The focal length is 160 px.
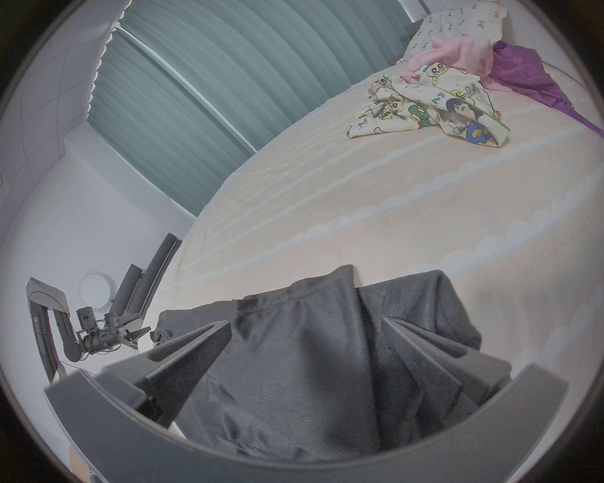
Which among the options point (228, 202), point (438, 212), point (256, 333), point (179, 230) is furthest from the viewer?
point (179, 230)

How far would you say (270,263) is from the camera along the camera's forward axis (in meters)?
0.208

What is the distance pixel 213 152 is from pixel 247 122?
0.524 metres

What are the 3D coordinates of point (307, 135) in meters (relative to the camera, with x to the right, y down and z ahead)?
(0.021, -0.358, 0.496)

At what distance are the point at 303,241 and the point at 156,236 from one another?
2580mm

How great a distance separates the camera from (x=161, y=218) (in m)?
1.862

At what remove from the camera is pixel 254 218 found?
0.329 meters

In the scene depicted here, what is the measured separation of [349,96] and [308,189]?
0.681 metres

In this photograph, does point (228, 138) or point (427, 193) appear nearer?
point (427, 193)

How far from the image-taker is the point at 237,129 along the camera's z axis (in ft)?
4.259

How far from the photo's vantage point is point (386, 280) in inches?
4.26

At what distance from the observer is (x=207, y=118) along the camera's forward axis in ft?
3.918

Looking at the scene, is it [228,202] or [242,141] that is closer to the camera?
[228,202]

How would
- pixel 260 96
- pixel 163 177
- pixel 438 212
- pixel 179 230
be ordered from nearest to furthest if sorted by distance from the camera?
pixel 438 212
pixel 260 96
pixel 163 177
pixel 179 230

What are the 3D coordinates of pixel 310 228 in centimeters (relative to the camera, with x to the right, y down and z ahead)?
(1.2, -1.6, 19.6)

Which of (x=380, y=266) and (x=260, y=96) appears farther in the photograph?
(x=260, y=96)

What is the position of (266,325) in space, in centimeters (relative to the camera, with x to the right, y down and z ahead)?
(-3.2, 7.9, 14.1)

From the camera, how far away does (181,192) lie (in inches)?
75.25

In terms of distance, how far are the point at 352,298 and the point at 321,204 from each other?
136mm

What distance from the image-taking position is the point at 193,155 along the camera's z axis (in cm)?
149.4

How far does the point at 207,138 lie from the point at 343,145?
5.674ft

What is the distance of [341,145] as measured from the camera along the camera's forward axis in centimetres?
28.5

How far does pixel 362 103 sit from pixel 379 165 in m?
0.386
